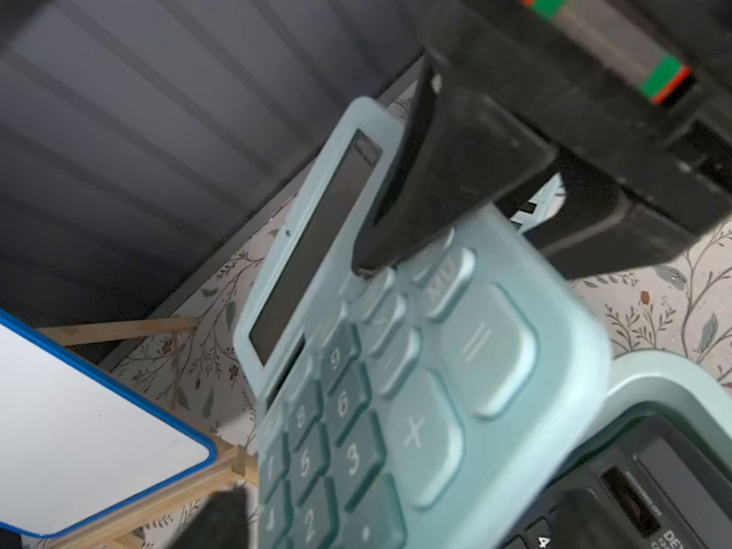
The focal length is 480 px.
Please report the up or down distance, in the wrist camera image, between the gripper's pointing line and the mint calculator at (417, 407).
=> 18 millimeters up
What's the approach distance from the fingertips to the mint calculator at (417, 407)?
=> 9 millimeters
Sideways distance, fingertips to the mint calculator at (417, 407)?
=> 4 millimeters to the right
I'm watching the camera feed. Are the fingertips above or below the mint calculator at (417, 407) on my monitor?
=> below
